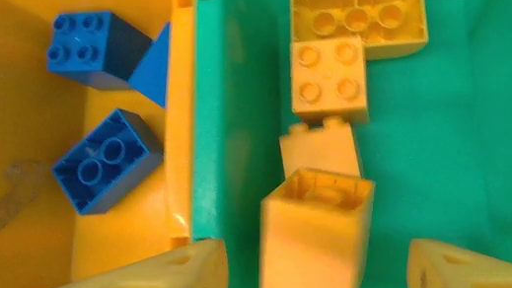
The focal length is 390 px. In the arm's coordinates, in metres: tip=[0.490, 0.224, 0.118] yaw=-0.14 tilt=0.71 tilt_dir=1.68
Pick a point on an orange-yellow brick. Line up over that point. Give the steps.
Orange-yellow brick: pixel (317, 242)
Spot straight below the gripper: (333, 248)
Offset right in the image ≈ -0.005 m
Offset up in the image ≈ 0.001 m
Image right, in the arm's axes = (cos(yaw), sin(yaw)) = (cos(-0.14), sin(-0.14)) = (0.990, -0.140)
Image up, in the arm's axes = (-sin(yaw), cos(yaw)) = (0.140, 0.990)
Move = offset right × image right + offset up × image up = -0.005 × (0.990, -0.140) + 0.001 × (0.140, 0.990) = (-0.005, 0.002) m
New position = tip + move = (0.490, 0.224) + (-0.005, 0.002) = (0.485, 0.226) m
Length of the move = √((-0.005)² + 0.002²) = 0.005 m
Lined up before the move (within 0.02 m)? 0.005 < 0.02, so yes
